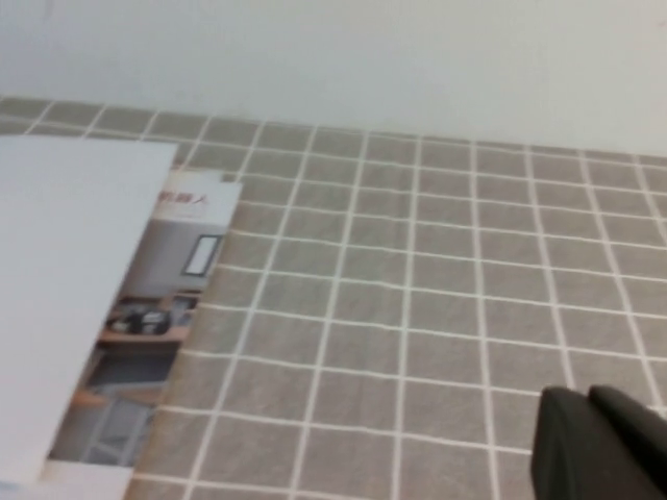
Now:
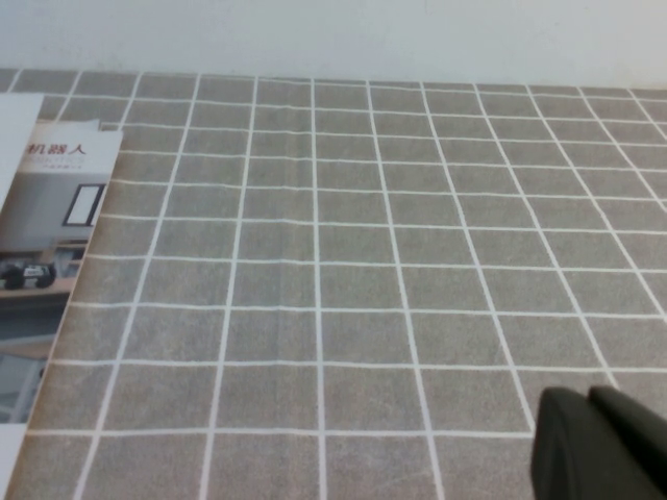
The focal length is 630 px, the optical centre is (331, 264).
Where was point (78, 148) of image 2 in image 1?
[202, 198]
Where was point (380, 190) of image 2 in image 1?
[474, 258]
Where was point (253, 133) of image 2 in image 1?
[358, 190]
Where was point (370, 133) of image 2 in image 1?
[469, 197]
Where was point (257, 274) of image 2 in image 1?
[348, 337]
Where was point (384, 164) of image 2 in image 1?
[480, 230]
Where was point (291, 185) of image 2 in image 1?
[388, 247]
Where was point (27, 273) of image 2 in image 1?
[147, 319]
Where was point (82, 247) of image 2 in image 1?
[197, 297]
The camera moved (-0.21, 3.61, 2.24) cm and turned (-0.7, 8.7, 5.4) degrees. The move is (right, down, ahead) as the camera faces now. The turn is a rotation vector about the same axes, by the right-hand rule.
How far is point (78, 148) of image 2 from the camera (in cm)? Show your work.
In image 1: (202, 198)
Lens distortion: small
Corrected for the turn = (202, 198) rotated by (0.7, -8.7, -5.4) degrees = (92, 205)
Parallax in y = 205 - 148 = 57 px
Pixels from centre = 205 - 264 = -59 px
Depth = (focal length * move down - pixels from centre * move ahead) / parallax = (630 * 3.61 - (-59) * 2.24) / 57 = (2274.3 - (-132.16)) / 57 = 2406.46 / 57 = 42.2 cm
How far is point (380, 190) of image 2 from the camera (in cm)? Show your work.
In image 1: (474, 258)
Lens distortion: small
Corrected for the turn = (474, 258) rotated by (0.7, -8.7, -5.4) degrees = (375, 242)
Parallax in y = 242 - 190 = 52 px
Pixels from centre = 242 - 264 = -22 px
Depth = (focal length * move down - pixels from centre * move ahead) / parallax = (630 * 3.61 - (-22) * 2.24) / 52 = (2274.3 - (-49.28)) / 52 = 2323.58 / 52 = 44.7 cm
